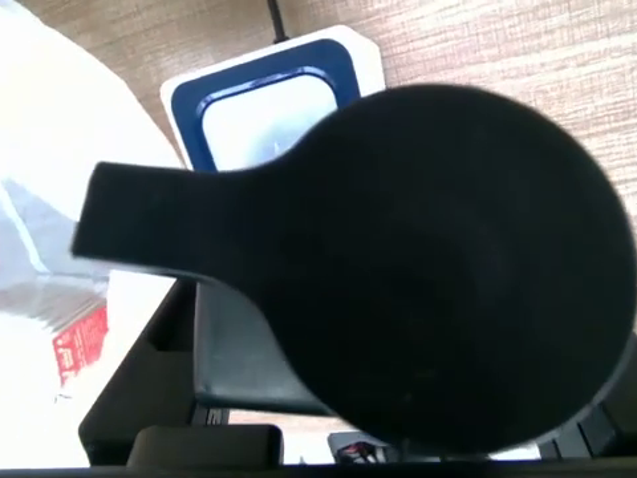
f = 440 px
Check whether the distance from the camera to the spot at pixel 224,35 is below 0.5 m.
yes
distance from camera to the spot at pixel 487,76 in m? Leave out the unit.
0.213
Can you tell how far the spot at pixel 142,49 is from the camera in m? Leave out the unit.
0.254
